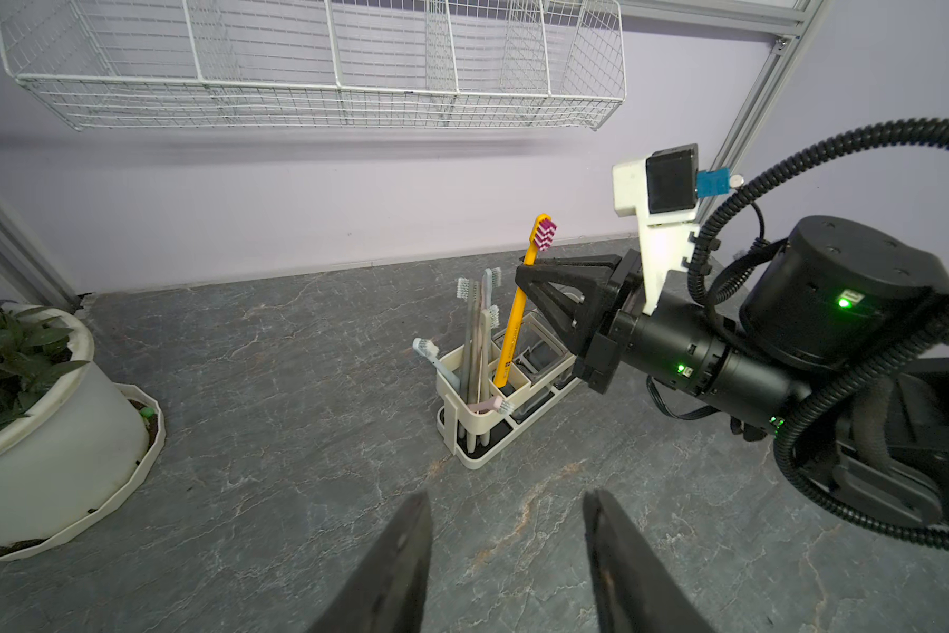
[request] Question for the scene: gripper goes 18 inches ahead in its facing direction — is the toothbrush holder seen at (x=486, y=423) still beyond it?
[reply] No
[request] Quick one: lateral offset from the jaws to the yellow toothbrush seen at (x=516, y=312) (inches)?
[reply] right: 0.5
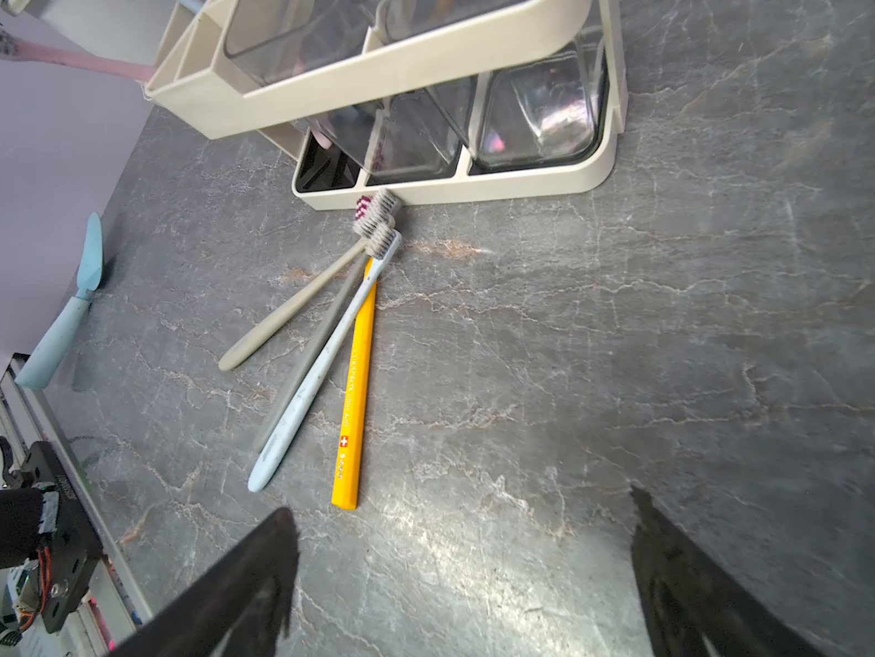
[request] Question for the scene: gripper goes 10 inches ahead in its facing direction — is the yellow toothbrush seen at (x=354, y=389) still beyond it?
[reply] No
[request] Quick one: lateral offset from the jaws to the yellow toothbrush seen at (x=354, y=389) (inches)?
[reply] left: 2.6
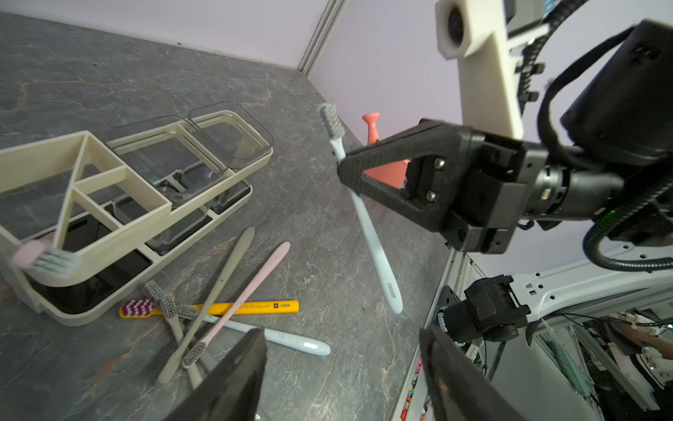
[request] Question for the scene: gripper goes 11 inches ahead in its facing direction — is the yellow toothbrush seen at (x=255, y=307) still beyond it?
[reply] No
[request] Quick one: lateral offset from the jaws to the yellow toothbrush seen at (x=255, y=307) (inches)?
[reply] left: 3.9
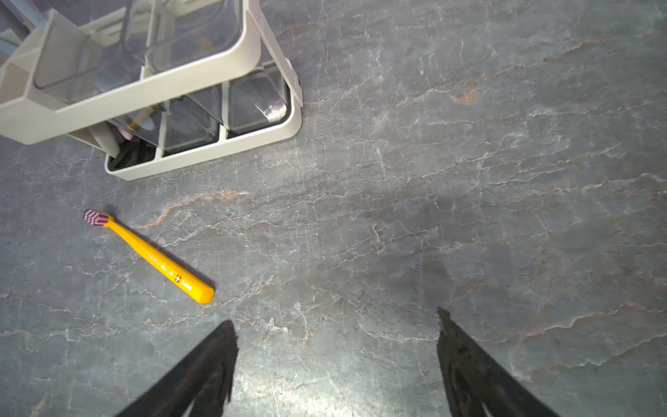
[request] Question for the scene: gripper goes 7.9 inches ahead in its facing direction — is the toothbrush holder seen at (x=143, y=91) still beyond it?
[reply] No
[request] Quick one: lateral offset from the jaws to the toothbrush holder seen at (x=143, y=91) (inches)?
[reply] left: 5.4
